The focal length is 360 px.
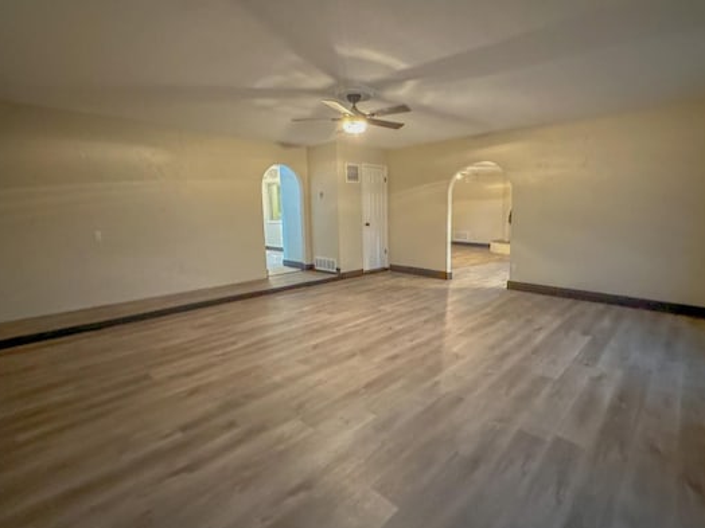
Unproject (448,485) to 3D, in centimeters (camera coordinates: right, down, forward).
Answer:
(49, 112, 178)

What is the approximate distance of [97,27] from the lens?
252 cm

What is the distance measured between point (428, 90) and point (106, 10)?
2.66 meters

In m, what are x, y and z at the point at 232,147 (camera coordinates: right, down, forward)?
(-1.93, -1.92, 5.98)

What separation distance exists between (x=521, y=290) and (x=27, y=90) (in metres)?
6.62

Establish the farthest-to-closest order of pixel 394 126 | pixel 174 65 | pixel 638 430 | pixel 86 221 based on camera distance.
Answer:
1. pixel 86 221
2. pixel 394 126
3. pixel 174 65
4. pixel 638 430

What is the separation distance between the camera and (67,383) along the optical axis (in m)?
3.12

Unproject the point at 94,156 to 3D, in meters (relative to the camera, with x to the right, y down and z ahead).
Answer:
(-3.29, -1.40, 4.87)

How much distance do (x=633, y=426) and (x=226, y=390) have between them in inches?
112

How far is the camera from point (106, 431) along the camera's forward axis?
7.95 ft

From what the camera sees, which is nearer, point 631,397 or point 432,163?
point 631,397

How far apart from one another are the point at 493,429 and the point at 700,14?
299 cm

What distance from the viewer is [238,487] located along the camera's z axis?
1.87 meters

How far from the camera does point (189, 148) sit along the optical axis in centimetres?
557

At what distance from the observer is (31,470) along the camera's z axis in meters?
2.10

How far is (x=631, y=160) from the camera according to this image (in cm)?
431

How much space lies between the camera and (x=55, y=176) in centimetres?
465

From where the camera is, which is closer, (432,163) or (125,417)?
(125,417)

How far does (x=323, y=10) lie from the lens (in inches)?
87.5

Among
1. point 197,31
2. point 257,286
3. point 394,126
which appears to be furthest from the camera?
point 257,286

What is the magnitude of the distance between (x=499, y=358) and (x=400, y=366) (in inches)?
36.9

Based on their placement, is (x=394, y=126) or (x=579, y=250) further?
(x=579, y=250)

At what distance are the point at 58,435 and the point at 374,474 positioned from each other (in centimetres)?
202
